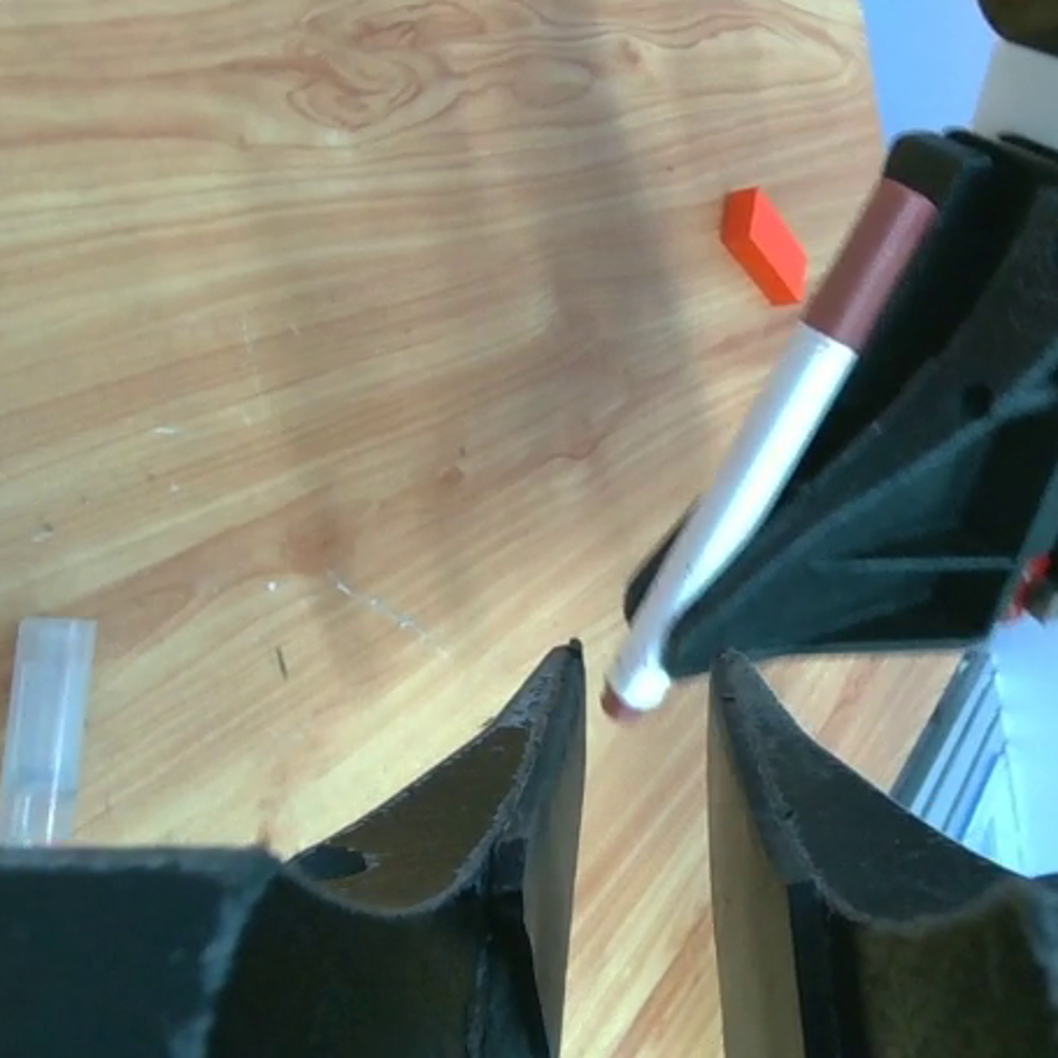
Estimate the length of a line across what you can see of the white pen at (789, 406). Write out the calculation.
True size: about 12.7 cm
Edge pixels: (615, 717), (912, 188)
Size in pixels = sqrt((912 - 615)^2 + (717 - 188)^2) = 607 px
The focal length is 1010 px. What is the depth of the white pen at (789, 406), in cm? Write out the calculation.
Distance from the camera = focal length * true size / size in pixels = 1010 * 12.7 / 607 = 21.1 cm
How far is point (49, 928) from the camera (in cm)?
3.3
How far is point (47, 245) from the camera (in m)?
0.186
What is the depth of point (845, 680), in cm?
49.3
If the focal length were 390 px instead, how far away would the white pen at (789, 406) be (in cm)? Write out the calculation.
Distance from the camera = focal length * true size / size in pixels = 390 * 12.7 / 607 = 8.2 cm
